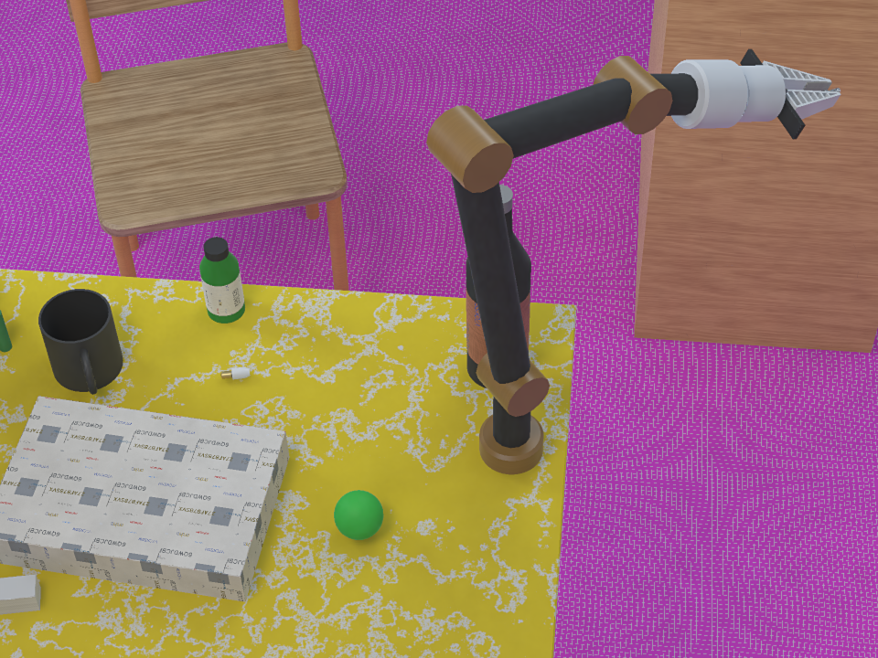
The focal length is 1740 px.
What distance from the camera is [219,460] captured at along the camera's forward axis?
2.003 m

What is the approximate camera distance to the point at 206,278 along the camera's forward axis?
2.150m

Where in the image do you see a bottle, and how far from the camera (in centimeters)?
[221, 281], 214.9 centimeters

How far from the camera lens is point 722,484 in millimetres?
3182

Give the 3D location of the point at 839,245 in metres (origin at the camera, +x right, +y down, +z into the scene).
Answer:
(0.727, -0.152, 3.157)

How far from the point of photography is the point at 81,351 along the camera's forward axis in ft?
6.811

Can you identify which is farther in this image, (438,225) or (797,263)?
(438,225)

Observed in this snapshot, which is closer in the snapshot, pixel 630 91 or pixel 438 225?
pixel 630 91

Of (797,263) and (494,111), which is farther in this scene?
(494,111)

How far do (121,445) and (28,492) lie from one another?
0.117m

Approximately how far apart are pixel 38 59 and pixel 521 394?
2.389 meters

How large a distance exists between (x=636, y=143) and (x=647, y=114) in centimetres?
199.1

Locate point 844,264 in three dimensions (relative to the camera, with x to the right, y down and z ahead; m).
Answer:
(0.745, -0.118, 3.193)

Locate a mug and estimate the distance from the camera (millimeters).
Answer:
[87, 355], 2073 millimeters

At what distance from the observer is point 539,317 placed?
220.5cm

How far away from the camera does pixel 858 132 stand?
2946 millimetres

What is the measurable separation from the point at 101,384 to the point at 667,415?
1.430 m

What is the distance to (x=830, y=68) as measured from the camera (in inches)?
112.07

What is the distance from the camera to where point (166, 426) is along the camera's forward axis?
203.6 centimetres
